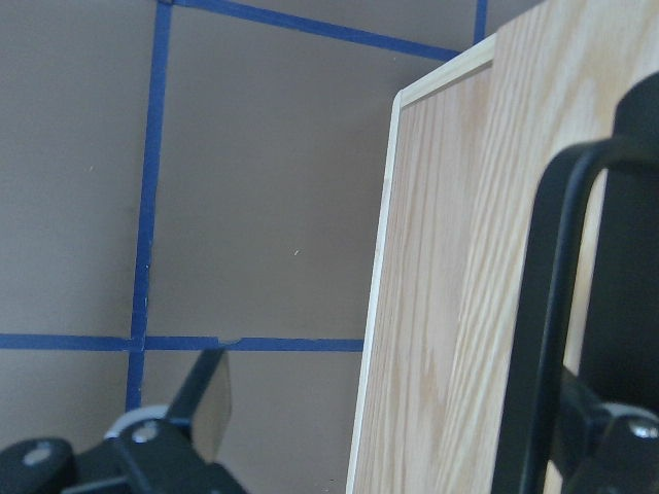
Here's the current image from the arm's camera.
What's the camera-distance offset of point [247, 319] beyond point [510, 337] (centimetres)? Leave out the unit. 13.7
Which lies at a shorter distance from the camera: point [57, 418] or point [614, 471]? point [614, 471]
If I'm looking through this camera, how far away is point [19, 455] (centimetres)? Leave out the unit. 9.1
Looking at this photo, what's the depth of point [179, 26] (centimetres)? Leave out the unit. 32.4
